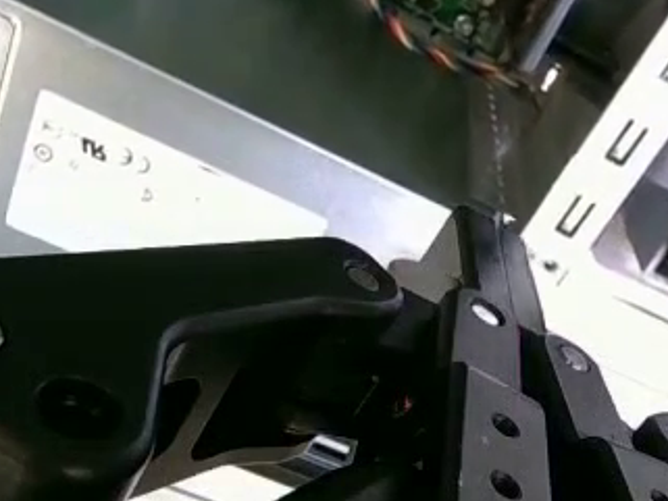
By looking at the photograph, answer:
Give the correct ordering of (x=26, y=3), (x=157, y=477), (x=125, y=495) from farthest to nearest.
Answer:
(x=26, y=3)
(x=157, y=477)
(x=125, y=495)

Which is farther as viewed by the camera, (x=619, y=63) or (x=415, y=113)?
(x=415, y=113)

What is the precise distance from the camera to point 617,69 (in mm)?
185

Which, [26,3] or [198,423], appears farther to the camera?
[26,3]

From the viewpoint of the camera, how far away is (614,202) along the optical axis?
0.192 meters

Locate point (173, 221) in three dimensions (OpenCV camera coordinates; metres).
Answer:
(-0.042, -0.008, 0.228)

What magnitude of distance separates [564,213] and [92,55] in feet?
0.393

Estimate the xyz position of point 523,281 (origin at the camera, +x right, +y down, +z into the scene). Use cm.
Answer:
(3.3, 0.5, 13.8)

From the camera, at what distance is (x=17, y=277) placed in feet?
0.280

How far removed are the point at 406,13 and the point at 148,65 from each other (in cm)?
15.1

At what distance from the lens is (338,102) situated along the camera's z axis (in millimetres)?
241

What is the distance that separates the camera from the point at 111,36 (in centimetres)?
21.2

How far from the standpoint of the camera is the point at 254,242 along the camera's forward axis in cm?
10.8

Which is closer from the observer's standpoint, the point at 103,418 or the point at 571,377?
the point at 103,418

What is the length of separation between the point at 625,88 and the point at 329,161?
7.6 centimetres

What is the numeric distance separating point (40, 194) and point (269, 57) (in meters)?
0.073

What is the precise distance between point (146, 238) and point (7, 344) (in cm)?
15.8

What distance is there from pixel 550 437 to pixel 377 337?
0.026 metres

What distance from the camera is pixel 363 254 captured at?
0.386 ft

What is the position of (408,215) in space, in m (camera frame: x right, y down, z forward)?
(0.020, -0.009, 0.218)

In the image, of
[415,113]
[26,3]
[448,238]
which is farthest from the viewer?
[415,113]

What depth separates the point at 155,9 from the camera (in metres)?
0.238

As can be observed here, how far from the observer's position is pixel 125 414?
0.074 m
